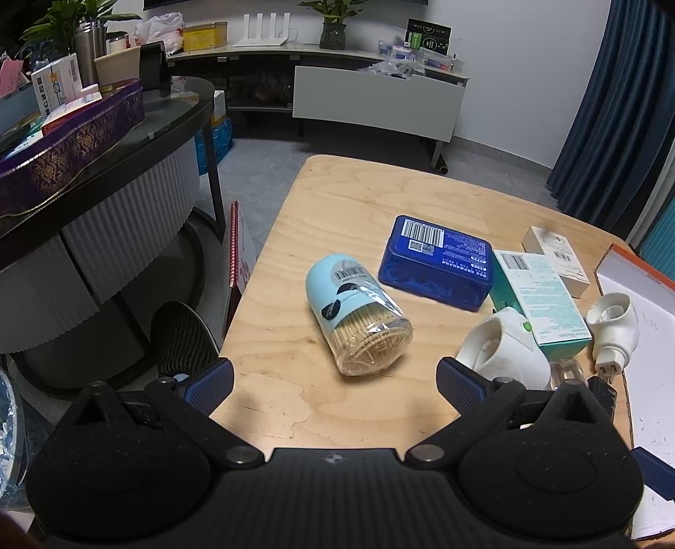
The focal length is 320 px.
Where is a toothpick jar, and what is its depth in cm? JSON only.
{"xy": [359, 315], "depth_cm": 17.7}
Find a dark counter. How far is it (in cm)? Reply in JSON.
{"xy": [163, 125], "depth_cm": 32.2}
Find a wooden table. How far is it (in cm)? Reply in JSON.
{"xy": [359, 211], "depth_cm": 32.3}
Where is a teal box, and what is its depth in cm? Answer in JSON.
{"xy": [542, 302], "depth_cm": 21.9}
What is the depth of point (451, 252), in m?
0.242
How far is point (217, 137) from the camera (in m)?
1.050
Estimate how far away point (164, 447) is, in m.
0.056
